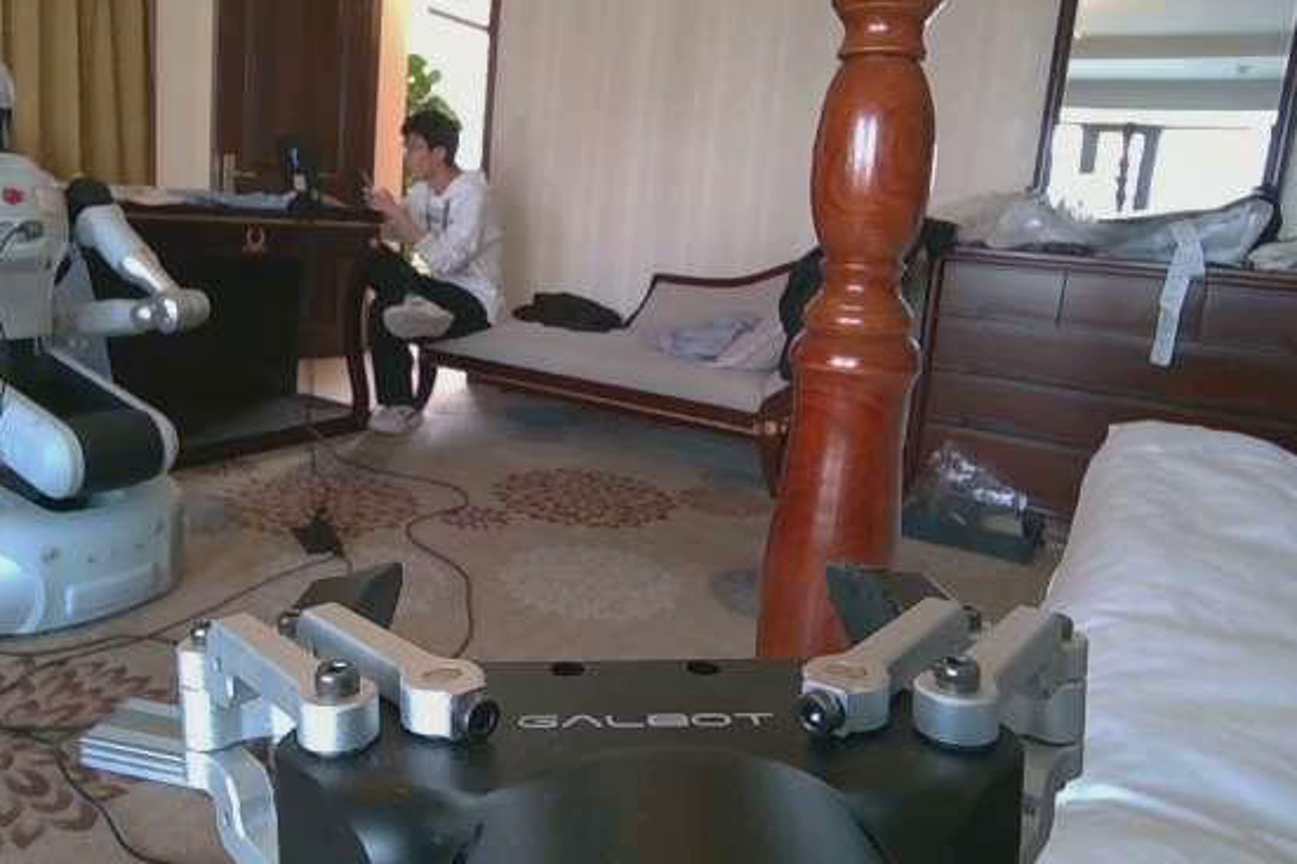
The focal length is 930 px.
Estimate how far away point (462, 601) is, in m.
2.122
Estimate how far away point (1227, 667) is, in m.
0.646
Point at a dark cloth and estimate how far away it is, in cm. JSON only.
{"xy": [559, 309], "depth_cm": 407.6}
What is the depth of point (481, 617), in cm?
204.8
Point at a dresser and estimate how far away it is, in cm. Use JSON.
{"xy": [1041, 337], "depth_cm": 287.6}
